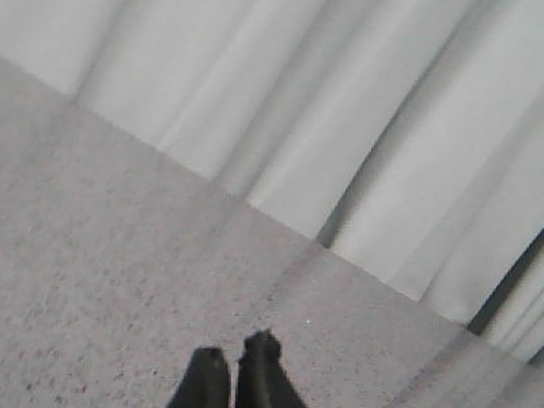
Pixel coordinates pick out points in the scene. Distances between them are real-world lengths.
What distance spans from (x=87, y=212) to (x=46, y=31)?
0.22 m

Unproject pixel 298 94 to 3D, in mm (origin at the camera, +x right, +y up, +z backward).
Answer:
(26, 110, -676)

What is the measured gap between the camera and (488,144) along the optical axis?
2.315 feet

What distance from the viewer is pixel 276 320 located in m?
0.50

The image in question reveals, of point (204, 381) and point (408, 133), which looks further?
point (408, 133)

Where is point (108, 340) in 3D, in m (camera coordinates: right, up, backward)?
(-0.085, -0.071, -0.343)

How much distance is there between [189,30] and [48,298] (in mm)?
361

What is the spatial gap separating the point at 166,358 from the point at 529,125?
50.1 centimetres

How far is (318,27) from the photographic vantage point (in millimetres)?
652

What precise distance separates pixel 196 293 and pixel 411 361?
0.24m

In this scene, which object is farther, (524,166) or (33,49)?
(524,166)

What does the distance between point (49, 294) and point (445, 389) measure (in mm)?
384

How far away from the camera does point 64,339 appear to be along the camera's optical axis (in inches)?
12.65

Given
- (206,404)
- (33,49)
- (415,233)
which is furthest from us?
(415,233)

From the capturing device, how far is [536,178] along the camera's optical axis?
0.78 m

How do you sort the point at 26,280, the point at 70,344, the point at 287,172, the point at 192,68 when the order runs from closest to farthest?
the point at 70,344 < the point at 26,280 < the point at 192,68 < the point at 287,172

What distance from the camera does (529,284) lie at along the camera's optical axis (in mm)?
819

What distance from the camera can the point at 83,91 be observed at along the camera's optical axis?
64.3 cm

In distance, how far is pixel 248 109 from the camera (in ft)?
2.14

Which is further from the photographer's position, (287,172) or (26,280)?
(287,172)

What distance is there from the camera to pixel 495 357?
78.3 cm

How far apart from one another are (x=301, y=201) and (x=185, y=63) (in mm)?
188

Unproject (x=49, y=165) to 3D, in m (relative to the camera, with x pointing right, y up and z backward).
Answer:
(-0.159, 0.028, -0.472)
